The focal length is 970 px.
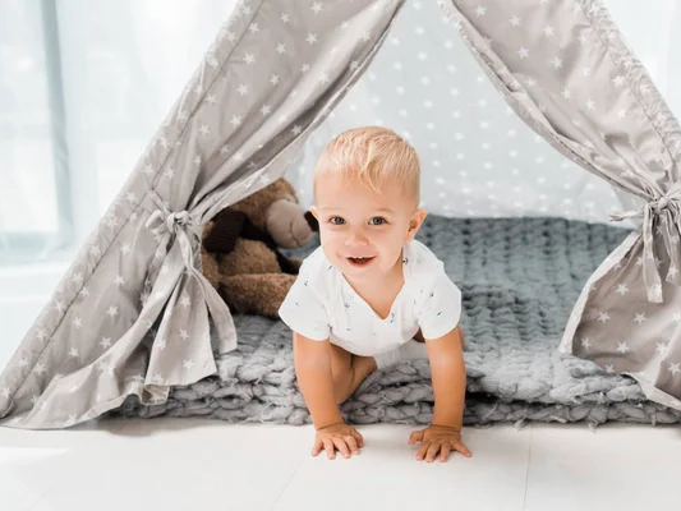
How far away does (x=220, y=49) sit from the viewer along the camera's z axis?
178cm

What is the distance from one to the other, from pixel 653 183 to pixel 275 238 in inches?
40.1

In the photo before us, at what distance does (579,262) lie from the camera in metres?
2.53

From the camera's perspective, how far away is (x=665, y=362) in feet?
5.45

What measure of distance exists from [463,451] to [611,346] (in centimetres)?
36

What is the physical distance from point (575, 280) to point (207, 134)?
1066 mm

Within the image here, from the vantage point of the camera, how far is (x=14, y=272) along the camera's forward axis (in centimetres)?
293

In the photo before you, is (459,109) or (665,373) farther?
(459,109)

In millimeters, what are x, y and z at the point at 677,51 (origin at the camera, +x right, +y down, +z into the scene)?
(866, -523, 2503)

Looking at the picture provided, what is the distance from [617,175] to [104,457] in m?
1.01

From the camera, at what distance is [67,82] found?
2828 mm

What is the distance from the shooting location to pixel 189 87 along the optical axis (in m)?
1.79

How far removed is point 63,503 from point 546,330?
41.4 inches

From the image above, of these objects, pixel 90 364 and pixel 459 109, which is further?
pixel 459 109

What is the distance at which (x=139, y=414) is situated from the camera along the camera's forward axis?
1803 mm

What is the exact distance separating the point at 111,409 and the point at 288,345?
0.36 meters

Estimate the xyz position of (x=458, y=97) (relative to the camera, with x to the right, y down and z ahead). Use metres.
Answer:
(0.32, -0.43, 2.63)

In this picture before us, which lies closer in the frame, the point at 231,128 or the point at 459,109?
the point at 231,128

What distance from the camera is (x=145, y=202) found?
1.80 metres

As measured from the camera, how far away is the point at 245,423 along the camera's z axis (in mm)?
1773

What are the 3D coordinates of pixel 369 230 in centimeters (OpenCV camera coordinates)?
(5, -4, 152)
